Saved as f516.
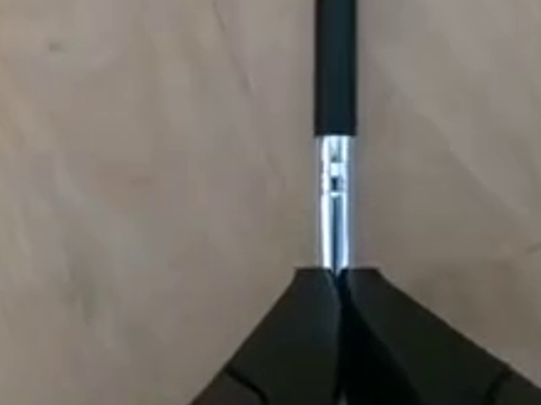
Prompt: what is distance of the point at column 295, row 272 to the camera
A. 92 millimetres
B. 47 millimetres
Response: A.

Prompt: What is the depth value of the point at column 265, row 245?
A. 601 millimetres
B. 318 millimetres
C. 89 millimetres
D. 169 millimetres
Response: C.

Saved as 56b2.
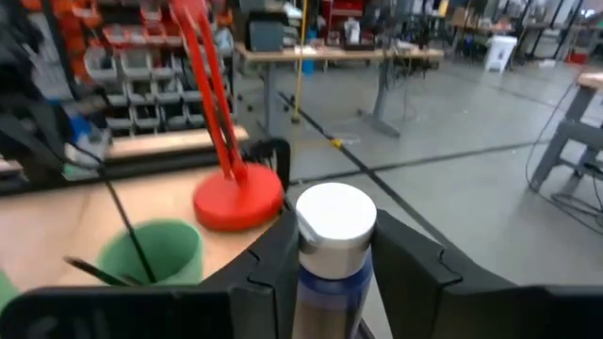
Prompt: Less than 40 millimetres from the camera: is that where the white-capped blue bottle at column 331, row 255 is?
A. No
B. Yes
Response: A.

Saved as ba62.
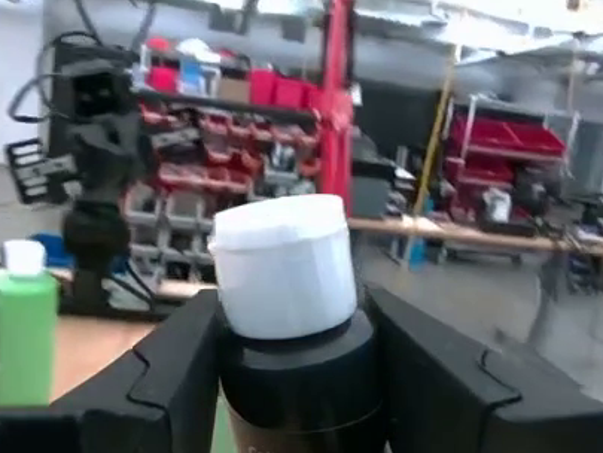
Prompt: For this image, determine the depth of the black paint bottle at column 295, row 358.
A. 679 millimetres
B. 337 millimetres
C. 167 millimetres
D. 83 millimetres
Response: D.

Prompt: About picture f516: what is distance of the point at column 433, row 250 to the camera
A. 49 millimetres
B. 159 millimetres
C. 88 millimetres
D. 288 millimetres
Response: C.

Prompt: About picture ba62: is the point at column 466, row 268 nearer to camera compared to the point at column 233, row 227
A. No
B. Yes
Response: A.

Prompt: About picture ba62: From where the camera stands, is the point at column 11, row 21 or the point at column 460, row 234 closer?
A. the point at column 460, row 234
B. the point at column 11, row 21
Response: A.

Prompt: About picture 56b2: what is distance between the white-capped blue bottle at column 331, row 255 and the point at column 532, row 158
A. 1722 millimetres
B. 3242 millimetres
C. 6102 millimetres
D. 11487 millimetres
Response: B.

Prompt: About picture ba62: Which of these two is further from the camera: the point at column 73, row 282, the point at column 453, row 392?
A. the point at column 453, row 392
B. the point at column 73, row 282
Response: B.

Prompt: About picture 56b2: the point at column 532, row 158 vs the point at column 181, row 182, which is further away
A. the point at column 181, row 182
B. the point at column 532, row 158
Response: B.

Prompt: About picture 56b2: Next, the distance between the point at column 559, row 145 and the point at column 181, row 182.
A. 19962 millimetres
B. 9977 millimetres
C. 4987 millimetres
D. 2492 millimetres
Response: D.

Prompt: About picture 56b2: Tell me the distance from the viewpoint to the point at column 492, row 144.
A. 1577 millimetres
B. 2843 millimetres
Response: B.

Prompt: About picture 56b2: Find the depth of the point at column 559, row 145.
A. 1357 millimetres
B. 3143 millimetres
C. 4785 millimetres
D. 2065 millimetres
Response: D.

